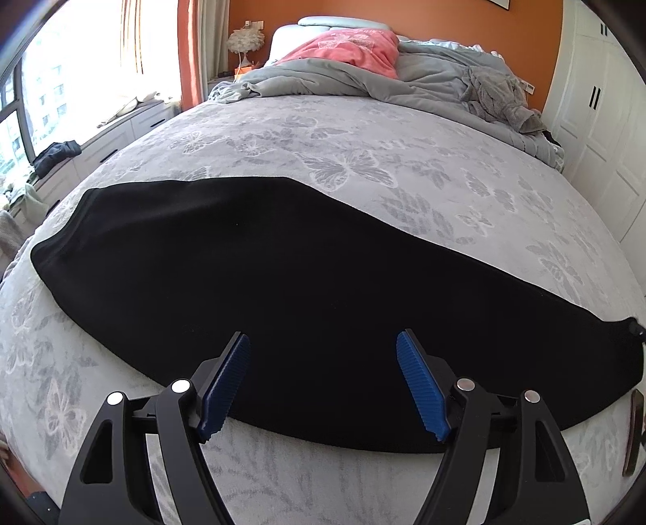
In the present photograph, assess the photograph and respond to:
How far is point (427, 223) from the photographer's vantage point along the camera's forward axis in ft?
0.947

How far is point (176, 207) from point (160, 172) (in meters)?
0.184

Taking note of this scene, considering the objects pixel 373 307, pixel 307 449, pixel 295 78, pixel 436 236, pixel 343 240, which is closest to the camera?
pixel 307 449

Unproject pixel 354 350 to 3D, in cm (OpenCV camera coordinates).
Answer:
(2.0, 5.5, 16.6)

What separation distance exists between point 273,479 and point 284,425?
3.9 cm

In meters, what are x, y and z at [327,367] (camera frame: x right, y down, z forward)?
(0.002, 0.064, 0.157)

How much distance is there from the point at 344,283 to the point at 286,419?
11.2 centimetres

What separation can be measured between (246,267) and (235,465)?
0.151 m

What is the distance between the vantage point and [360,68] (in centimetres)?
79.6

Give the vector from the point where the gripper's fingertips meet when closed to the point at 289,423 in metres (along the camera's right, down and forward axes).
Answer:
(-0.021, 0.059, 0.002)

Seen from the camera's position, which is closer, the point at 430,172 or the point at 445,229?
the point at 445,229

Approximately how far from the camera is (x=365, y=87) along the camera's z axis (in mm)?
786

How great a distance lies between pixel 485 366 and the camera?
162 millimetres

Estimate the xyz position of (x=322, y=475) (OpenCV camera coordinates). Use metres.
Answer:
(-0.001, 0.127, 0.118)

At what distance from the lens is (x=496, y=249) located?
273 millimetres

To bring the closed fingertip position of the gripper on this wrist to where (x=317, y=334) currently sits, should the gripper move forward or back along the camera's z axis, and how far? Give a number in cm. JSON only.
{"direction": "forward", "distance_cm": 4.1}

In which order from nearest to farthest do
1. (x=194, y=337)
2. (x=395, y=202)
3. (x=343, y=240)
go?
(x=194, y=337), (x=343, y=240), (x=395, y=202)

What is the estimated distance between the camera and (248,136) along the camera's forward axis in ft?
1.396

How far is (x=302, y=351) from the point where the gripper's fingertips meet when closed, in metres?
0.040

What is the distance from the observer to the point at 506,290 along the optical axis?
8.45 inches

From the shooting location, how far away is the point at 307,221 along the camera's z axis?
237 mm

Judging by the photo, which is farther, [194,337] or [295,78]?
[295,78]

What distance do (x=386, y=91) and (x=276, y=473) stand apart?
1116 mm

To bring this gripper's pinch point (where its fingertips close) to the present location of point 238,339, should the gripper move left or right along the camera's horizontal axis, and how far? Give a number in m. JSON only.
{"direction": "left", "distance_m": 0.038}

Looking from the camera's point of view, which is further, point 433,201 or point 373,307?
point 433,201

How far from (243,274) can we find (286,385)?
0.094m

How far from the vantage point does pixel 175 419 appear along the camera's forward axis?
5.3cm
